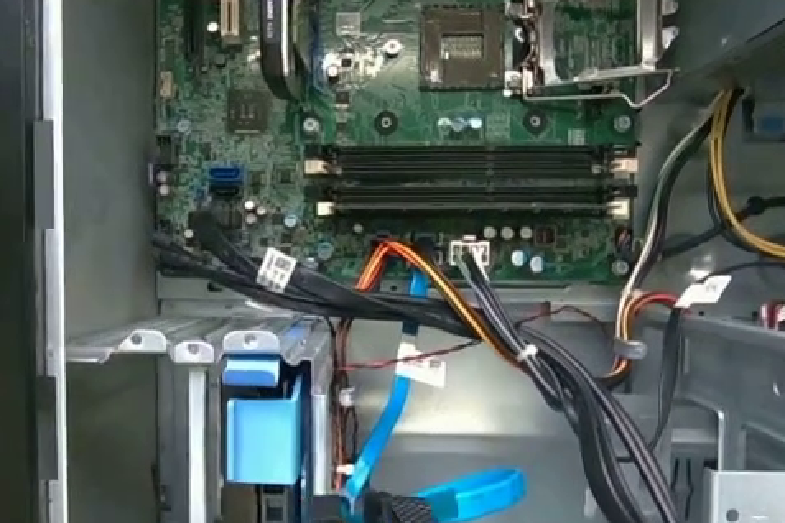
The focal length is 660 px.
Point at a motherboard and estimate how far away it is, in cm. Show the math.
Pixel: (349, 41)
Edge pixels: (159, 75), (592, 78)
Size in the image = √((592 - 159)² + (78 - 75)²) = 433 px
Actual size ≈ 21.4 cm
Distance = focal length × actual size / size in the image = 660 × 21.4 / 433 = 32.6 cm
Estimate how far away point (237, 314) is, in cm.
34.9
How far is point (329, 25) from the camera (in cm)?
33.5
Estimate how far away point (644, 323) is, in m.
0.301
